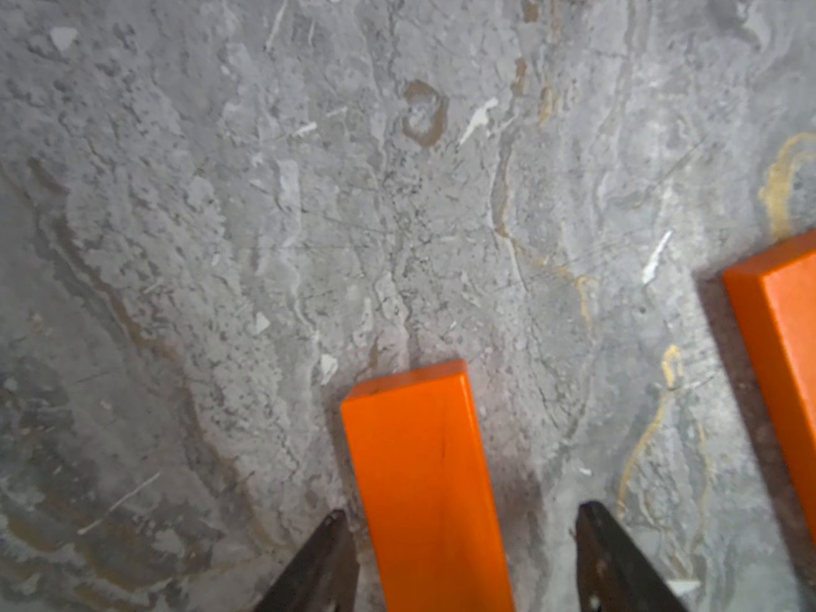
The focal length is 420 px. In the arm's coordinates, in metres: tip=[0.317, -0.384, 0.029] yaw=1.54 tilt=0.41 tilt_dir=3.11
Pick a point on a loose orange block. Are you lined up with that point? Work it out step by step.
Loose orange block: at (427, 504)
Where the gripper would land: (466, 520)
Error right in the image ~ -0.008 m
Error up in the image ~ 0.003 m
Image right, in the arm's axes = (cos(yaw), sin(yaw)) = (cos(1.54), sin(1.54)) = (0.031, 1.000)
Image up, in the arm's axes = (-sin(yaw), cos(yaw)) = (-1.000, 0.031)
Move = error right * image right + error up * image up = -0.008 * (0.031, 1.000) + 0.003 * (-1.000, 0.031) = (-0.003, -0.008) m
Target = tip + move = (0.317, -0.384) + (-0.003, -0.008) = (0.314, -0.392) m
Length of the move = sqrt((-0.003)**2 + (-0.008)**2) = 0.009 m
Lined up (within 0.02 m)? 0.009 < 0.02, so yes
